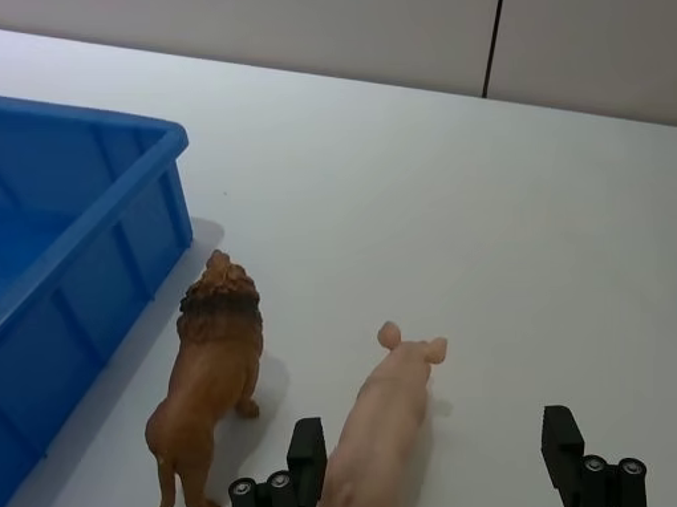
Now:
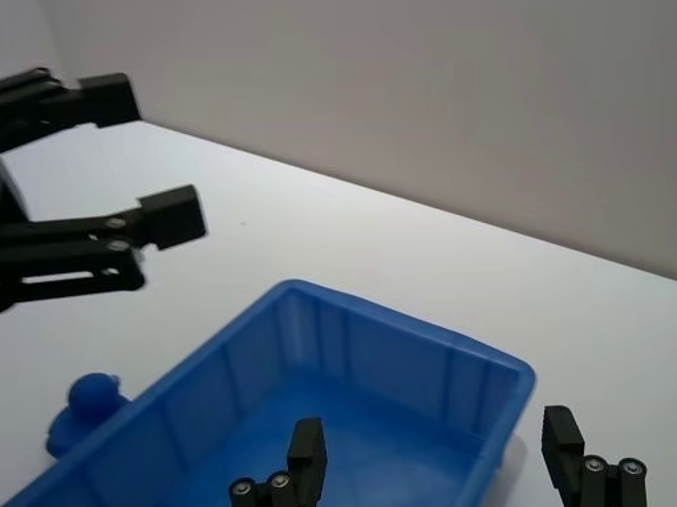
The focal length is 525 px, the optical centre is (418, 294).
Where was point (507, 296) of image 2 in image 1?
[217, 114]
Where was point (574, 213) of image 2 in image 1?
[283, 28]
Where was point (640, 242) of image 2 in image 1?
[353, 50]
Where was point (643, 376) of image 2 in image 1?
[350, 159]
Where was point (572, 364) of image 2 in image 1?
[281, 159]
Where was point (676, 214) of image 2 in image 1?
[375, 11]
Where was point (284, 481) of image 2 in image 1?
on the gripper
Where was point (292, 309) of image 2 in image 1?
out of view
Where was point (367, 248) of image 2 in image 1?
[51, 90]
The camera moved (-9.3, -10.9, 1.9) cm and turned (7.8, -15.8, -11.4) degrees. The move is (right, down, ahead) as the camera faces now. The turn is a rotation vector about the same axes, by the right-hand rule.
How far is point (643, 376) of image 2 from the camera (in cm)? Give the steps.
Same point in image 1: (350, 159)
Lens distortion: small
Corrected for the turn = (350, 159) rotated by (-7.8, 15.8, 11.4) degrees = (516, 236)
Parallax in y = 236 - 376 = -140 px
Pixels from centre = 236 - 294 = -58 px
Depth = (focal length · move down - pixels from centre · move ahead) / parallax = (525 · (-10.9) - (-58) · 1.9) / (-140) = (-5722.5 - (-110.2)) / (-140) = -5612.3 / (-140) = 40.1 cm
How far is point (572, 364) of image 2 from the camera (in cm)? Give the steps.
Same point in image 1: (281, 159)
Lens distortion: small
Corrected for the turn = (281, 159) rotated by (-7.8, 15.8, 11.4) degrees = (450, 227)
Parallax in y = 227 - 364 = -137 px
Pixels from centre = 227 - 294 = -67 px
Depth = (focal length · move down - pixels from centre · move ahead) / parallax = (525 · (-10.9) - (-67) · 1.9) / (-137) = (-5722.5 - (-127.3)) / (-137) = -5595.2 / (-137) = 40.8 cm
